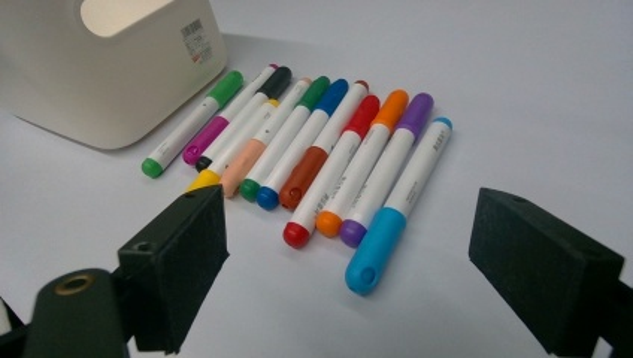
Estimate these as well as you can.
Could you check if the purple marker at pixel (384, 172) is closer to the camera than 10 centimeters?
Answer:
No
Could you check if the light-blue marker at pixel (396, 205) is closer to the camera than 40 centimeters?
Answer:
Yes
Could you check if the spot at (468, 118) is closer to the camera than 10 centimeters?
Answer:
No
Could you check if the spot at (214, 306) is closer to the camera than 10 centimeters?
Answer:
No
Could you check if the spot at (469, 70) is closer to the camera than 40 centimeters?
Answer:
Yes
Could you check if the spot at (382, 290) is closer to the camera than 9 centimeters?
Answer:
No
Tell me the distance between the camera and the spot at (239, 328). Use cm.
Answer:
16.4
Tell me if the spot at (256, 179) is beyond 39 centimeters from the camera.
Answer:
No
